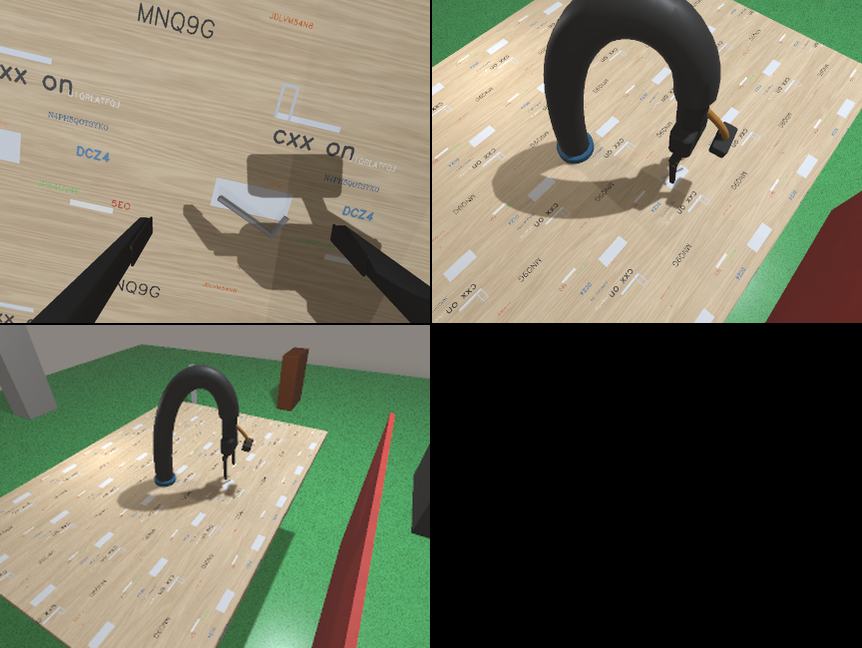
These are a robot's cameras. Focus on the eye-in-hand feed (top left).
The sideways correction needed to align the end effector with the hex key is 16 millimetres right.
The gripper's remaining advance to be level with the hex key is 48 millimetres.
